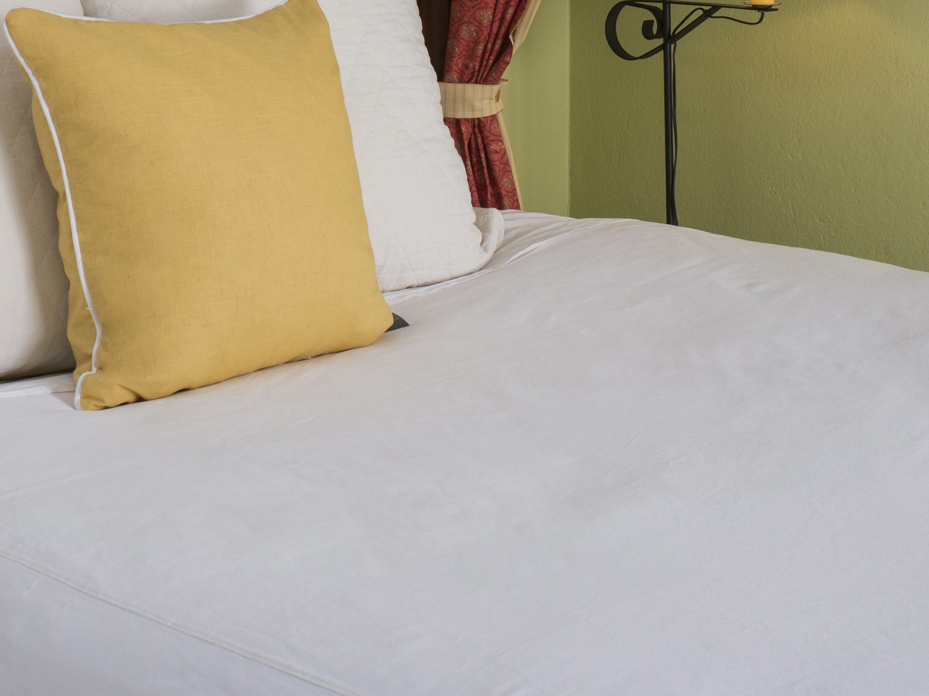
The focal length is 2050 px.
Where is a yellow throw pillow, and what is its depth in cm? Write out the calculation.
Location: (199, 197)
Endpoints: (149, 22), (250, 371)
Size in pixels = sqrt((250 - 149)**2 + (371 - 22)**2) = 363 px
Actual size ~ 44.7 cm
Distance = focal length * actual size / size in pixels = 2050 * 44.7 / 363 = 252.4 cm
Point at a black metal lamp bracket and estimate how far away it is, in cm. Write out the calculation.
Location: (680, 27)
Endpoints: (605, 33), (777, 5)
Size in pixels = sqrt((777 - 605)**2 + (33 - 5)**2) = 174 px
Actual size ~ 32.7 cm
Distance = focal length * actual size / size in pixels = 2050 * 32.7 / 174 = 385.3 cm
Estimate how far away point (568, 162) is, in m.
4.223
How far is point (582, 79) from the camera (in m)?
4.180
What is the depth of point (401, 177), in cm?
293.3
